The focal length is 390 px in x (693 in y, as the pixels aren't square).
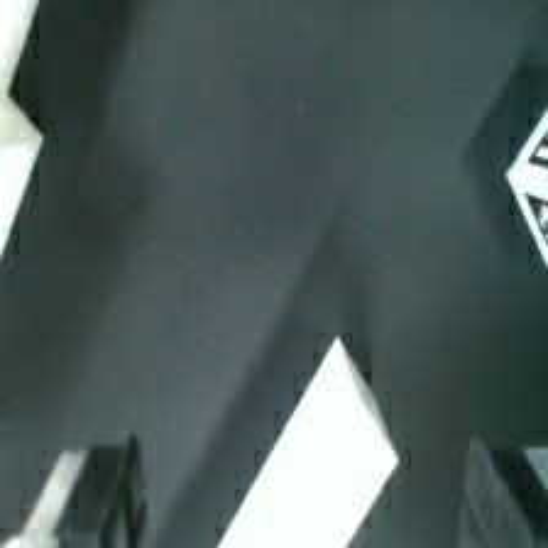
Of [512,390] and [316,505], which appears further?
[512,390]

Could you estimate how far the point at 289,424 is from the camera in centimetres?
15.8

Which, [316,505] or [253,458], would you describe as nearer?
[316,505]

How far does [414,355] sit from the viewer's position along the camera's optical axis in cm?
15.8

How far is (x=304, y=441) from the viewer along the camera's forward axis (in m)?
0.145

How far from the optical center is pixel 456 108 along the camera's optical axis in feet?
0.475

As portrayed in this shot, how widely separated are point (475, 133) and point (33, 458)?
0.609ft

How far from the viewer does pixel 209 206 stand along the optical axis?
0.144m

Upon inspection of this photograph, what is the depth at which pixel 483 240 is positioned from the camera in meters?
0.153

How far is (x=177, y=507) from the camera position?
160mm

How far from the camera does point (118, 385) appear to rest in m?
0.151

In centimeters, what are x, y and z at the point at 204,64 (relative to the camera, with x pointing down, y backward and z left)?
(-4.1, -13.7, 2.6)

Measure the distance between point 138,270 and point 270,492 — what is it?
2.72 inches

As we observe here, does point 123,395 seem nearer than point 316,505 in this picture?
No

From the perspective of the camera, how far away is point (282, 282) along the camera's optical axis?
0.491ft

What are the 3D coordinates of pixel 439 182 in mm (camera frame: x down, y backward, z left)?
(-19, -148, -62)

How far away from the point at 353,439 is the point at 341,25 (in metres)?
0.081

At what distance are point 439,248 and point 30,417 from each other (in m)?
0.163

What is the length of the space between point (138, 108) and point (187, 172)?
0.068ft

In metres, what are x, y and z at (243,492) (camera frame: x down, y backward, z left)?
(0.052, -0.161, 0.014)

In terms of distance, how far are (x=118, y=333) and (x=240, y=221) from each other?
0.053 m
